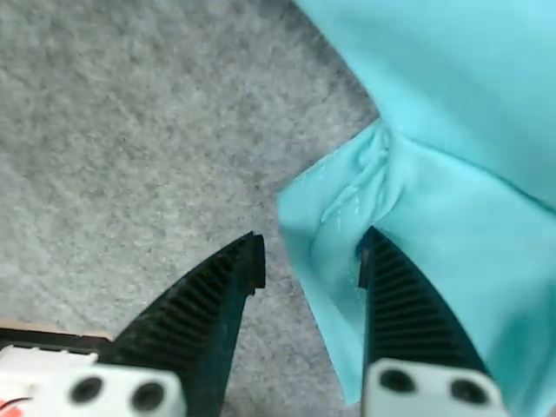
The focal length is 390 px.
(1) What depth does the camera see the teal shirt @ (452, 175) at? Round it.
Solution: 4 inches
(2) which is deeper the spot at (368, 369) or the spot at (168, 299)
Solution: the spot at (168, 299)
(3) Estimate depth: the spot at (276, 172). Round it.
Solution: 5 inches
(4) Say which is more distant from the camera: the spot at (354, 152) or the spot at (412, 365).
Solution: the spot at (354, 152)
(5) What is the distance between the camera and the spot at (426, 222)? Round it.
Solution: 5 inches
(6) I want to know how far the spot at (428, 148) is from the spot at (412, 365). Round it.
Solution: 2 inches
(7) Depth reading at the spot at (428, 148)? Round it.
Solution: 4 inches
